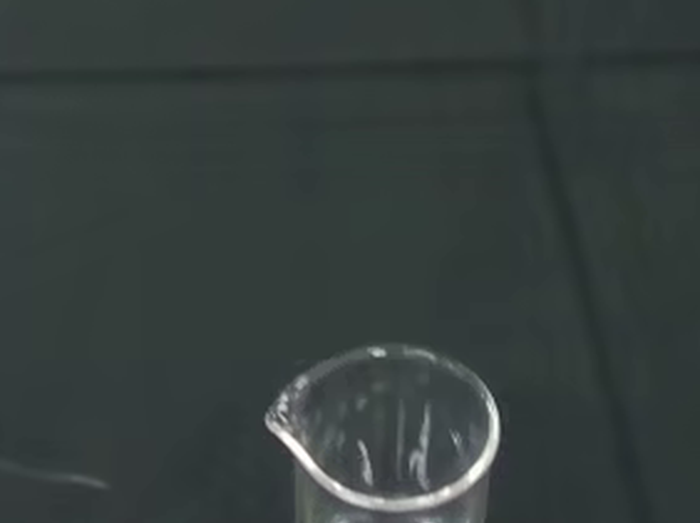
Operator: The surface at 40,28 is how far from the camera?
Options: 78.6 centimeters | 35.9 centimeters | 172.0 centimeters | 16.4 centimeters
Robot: 78.6 centimeters
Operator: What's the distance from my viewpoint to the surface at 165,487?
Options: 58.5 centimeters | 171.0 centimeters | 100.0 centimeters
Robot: 58.5 centimeters
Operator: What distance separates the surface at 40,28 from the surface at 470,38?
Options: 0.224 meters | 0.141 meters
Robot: 0.224 meters
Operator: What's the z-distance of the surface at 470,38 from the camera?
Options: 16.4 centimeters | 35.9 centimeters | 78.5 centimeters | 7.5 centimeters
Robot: 78.5 centimeters
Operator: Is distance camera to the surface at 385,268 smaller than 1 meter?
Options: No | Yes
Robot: Yes
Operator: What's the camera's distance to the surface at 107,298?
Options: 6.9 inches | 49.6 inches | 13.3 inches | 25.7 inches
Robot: 25.7 inches
